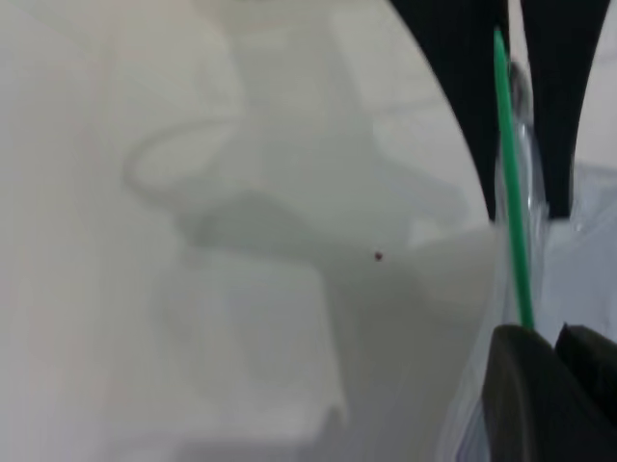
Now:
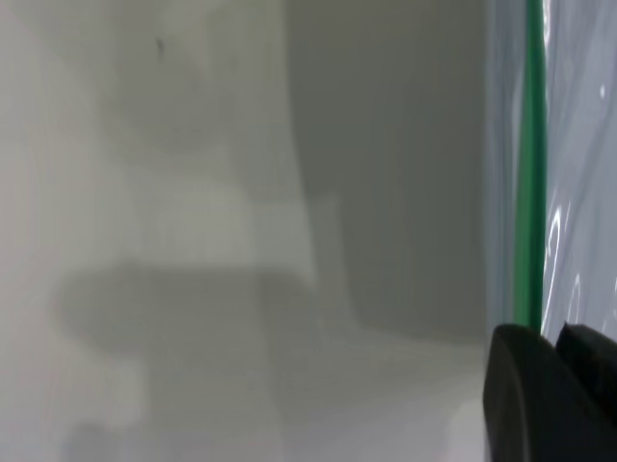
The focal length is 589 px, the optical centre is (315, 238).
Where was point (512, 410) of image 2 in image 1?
on the gripper
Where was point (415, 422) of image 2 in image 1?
out of view
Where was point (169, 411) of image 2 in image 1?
out of view
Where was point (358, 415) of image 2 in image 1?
out of view
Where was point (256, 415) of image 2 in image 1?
out of view
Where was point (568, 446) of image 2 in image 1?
on the gripper
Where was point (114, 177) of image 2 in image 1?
out of view
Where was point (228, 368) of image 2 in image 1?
out of view
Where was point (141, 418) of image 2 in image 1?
out of view
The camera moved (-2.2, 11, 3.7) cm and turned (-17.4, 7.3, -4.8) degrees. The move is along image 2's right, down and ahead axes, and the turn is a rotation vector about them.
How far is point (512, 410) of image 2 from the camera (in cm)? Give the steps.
Same point in image 1: it moves with the camera, so can't triangulate
Depth ≈ 10.0 cm
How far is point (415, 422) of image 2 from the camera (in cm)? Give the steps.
Same point in image 1: out of view, so can't triangulate
Depth ≈ 26.6 cm
